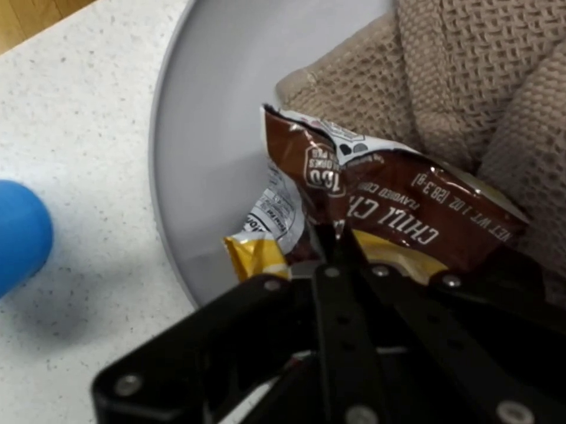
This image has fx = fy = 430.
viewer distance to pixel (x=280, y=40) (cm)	19.6
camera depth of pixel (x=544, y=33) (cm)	15.1
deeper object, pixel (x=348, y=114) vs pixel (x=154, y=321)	pixel (x=154, y=321)
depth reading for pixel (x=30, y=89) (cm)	21.9
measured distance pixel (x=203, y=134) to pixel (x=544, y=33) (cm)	14.1
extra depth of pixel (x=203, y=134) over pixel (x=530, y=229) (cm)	4.9
